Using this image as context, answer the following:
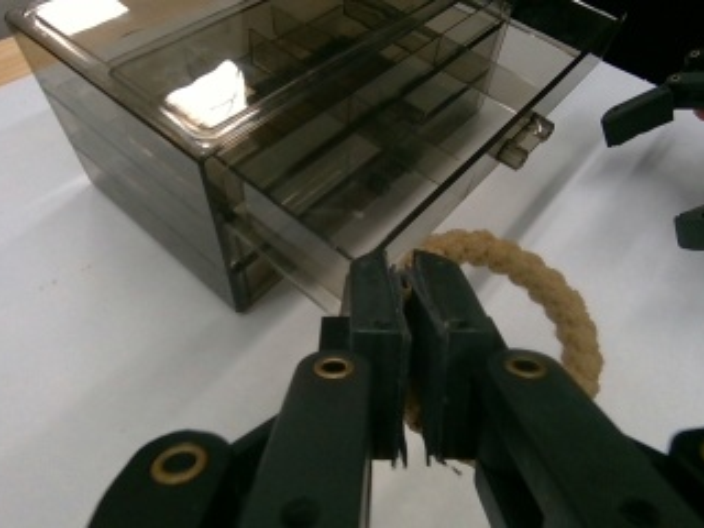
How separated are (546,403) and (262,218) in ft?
0.411

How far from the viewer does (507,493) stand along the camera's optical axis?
70 millimetres

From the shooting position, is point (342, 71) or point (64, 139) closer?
point (342, 71)

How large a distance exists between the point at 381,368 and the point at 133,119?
145 millimetres

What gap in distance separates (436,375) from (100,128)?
19.4cm

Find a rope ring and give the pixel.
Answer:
(544,302)

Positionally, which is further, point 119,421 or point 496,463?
point 119,421

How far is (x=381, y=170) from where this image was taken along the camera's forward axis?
0.283 metres

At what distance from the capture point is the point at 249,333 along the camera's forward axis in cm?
23.8

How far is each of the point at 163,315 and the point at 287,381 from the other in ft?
0.237

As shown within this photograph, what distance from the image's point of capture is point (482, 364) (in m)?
0.075

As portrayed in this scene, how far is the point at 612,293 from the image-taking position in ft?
0.878

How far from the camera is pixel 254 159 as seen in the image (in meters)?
0.184

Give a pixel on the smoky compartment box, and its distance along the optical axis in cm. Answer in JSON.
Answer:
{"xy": [324, 133], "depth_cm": 21.4}

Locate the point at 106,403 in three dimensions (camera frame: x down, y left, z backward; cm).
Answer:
(6.3, 11.0, -21.3)

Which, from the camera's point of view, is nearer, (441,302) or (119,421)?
(441,302)

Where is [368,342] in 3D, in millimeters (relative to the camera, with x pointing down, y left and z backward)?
(13, -3, -78)

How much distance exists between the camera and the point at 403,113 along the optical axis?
0.863 feet

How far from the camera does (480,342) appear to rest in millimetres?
77
